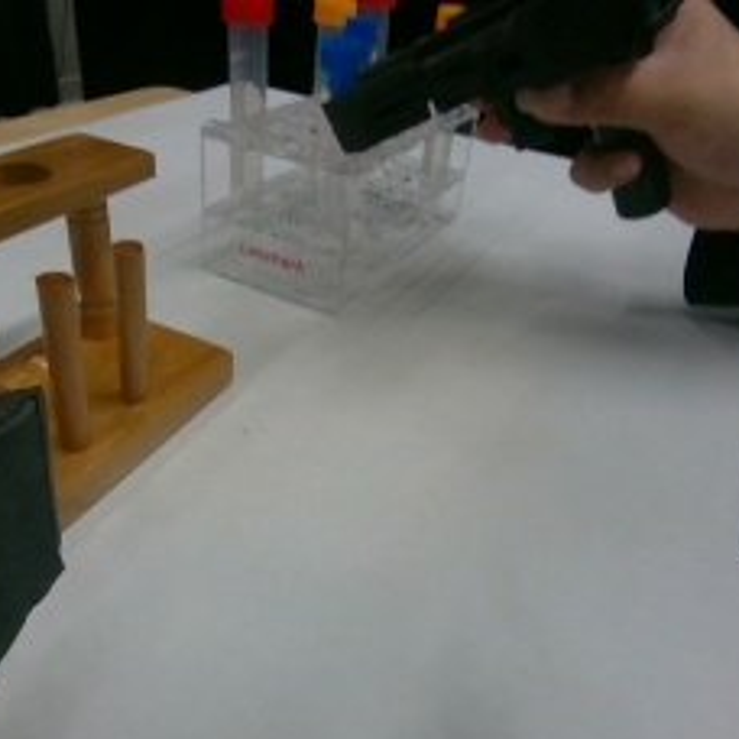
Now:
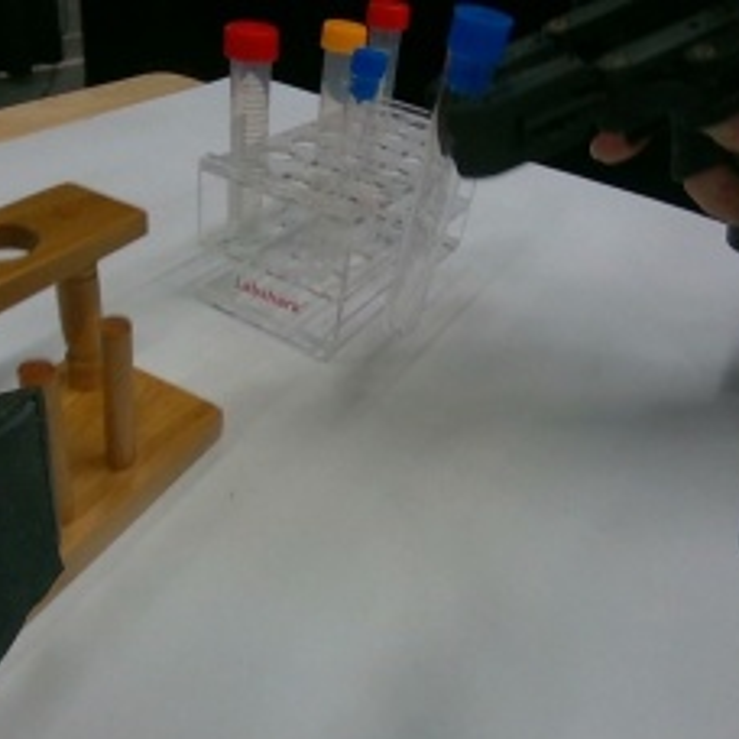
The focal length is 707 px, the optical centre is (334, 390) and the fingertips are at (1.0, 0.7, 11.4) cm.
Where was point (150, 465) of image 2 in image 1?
[164, 400]
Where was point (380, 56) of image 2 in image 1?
[372, 25]
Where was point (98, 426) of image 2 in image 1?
[113, 367]
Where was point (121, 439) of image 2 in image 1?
[136, 369]
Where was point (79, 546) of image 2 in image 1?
[96, 471]
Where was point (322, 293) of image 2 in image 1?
[325, 249]
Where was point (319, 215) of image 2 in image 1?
[320, 175]
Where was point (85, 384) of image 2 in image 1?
[98, 331]
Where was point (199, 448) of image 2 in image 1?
[212, 390]
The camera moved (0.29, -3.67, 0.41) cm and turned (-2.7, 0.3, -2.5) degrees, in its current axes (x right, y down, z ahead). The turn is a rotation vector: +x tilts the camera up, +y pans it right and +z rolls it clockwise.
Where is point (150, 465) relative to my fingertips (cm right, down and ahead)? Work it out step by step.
In image 1: (164, 400)
Lens distortion: small
Corrected for the turn = (164, 400) rotated by (2.7, -0.3, 2.5) degrees = (160, 359)
Parallax in y = 359 - 465 = -106 px
Pixels from centre = 359 - 390 = -31 px
Depth = (focal length × move down - pixels from centre × move ahead) / parallax = (707 × (-3.67) - (-31) × 0.41) / (-106) = (-2594.69 - (-12.71)) / (-106) = -2581.98 / (-106) = 24.4 cm
Right of the camera = (x - centre x) × depth / focal length = (150 - 334) × 24.4 / 707 = -6.4 cm
Down from the camera = (y - centre y) × depth / focal length = (465 - 390) × 24.4 / 707 = 2.6 cm
From the fingertips = (right, down, depth) - fingertips = (-6.4, 2.6, 24.4) - (1.0, 0.7, 11.4) = (-7.4, 1.9, 13.0) cm
If I closed now, would that point be between the fingertips? no
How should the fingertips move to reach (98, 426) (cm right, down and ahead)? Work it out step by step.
In image 1: (113, 367)
Lens distortion: small
Corrected for the turn = (113, 367) rotated by (2.7, -0.3, 2.5) degrees = (110, 324)
Parallax in y = 324 - 426 = -102 px
Pixels from centre = 324 - 390 = -66 px
Depth = (focal length × move down - pixels from centre × move ahead) / parallax = (707 × (-3.67) - (-66) × 0.41) / (-102) = (-2594.69 - (-27.06)) / (-102) = -2567.63 / (-102) = 25.2 cm
Right of the camera = (x - centre x) × depth / focal length = (98 - 334) × 25.2 / 707 = -8.4 cm
Down from the camera = (y - centre y) × depth / focal length = (426 - 390) × 25.2 / 707 = 1.3 cm
From the fingertips = (right, down, depth) - fingertips = (-8.4, 1.3, 25.2) - (1.0, 0.7, 11.4) = (-9.4, 0.6, 13.8) cm
If I closed now, would that point be between the fingertips? no
